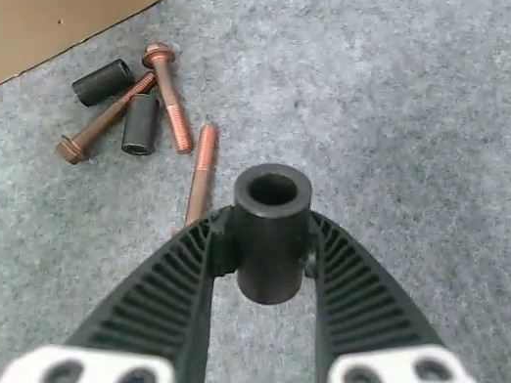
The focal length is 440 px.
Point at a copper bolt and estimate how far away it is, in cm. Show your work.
Pixel: (158, 56)
Opposite edges: (152, 44), (192, 145)
Size in the image = sqrt((192 - 152)^2 + (145 - 44)^2) = 109 px
Real size ≈ 7.1 cm
Distance = focal length * real size / size in the image = 440 * 7.1 / 109 = 28.7 cm
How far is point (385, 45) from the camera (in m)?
0.273
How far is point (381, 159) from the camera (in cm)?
24.8
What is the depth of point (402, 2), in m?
0.282
